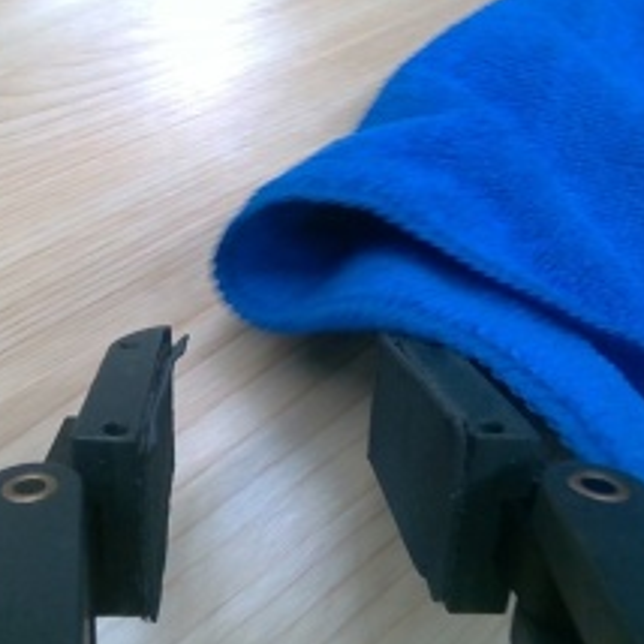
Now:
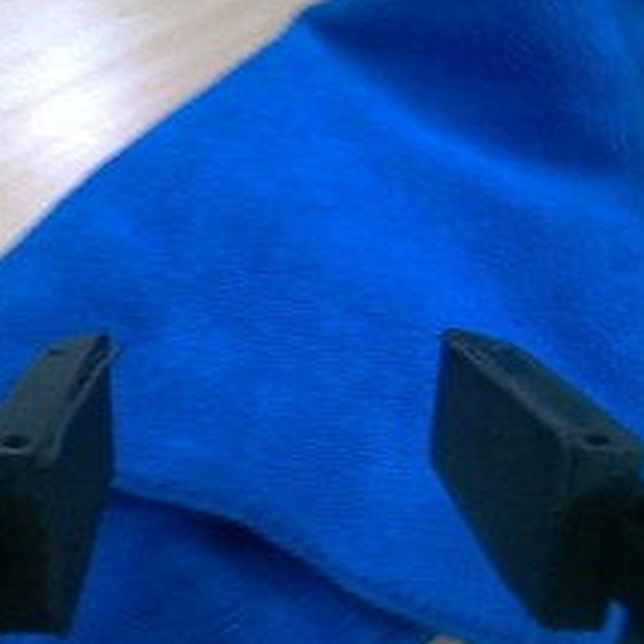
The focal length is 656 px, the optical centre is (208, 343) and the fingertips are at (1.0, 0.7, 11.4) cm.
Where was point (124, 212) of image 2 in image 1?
[472, 83]
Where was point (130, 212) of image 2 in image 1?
[479, 84]
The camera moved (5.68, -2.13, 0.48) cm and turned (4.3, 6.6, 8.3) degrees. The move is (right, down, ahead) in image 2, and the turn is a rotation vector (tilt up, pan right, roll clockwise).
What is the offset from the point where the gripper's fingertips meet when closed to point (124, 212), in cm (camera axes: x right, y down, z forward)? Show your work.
Same point in image 1: (472, 83)
Lens distortion: small
Corrected for the turn = (472, 83) rotated by (-4.3, -6.6, -8.3) degrees = (348, 119)
Shift in x = 348 - 124 = 224 px
Pixels from centre = 348 - 208 = 140 px
Depth = (focal length · move right - pixels from centre · move ahead) / shift = (656 · 5.68 - 140 · 0.48) / 224 = (3726.08 - 67.2) / 224 = 3658.88 / 224 = 16.3 cm
Right of the camera = (x - centre x) · depth / focal length = (124 - 208) · 16.3 / 656 = -2.1 cm
Down from the camera = (y - centre y) · depth / focal length = (212 - 343) · 16.3 / 656 = -3.3 cm
From the fingertips = (right, down, depth) - fingertips = (-2.1, -3.3, 16.3) - (1.0, 0.7, 11.4) = (-3.1, -4.0, 4.9) cm
Is that point where the fingertips would close? no
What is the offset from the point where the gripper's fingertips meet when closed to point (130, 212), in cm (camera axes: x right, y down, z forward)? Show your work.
Same point in image 1: (479, 84)
Lens distortion: small
Corrected for the turn = (479, 84) rotated by (-4.3, -6.6, -8.3) degrees = (355, 119)
Shift in x = 355 - 130 = 225 px
Pixels from centre = 355 - 208 = 147 px
Depth = (focal length · move right - pixels from centre · move ahead) / shift = (656 · 5.68 - 147 · 0.48) / 225 = (3726.08 - 70.56) / 225 = 3655.52 / 225 = 16.2 cm
Right of the camera = (x - centre x) · depth / focal length = (130 - 208) · 16.2 / 656 = -1.9 cm
Down from the camera = (y - centre y) · depth / focal length = (212 - 343) · 16.2 / 656 = -3.2 cm
From the fingertips = (right, down, depth) - fingertips = (-1.9, -3.2, 16.2) - (1.0, 0.7, 11.4) = (-2.9, -3.9, 4.8) cm
Is that point where the fingertips would close? no
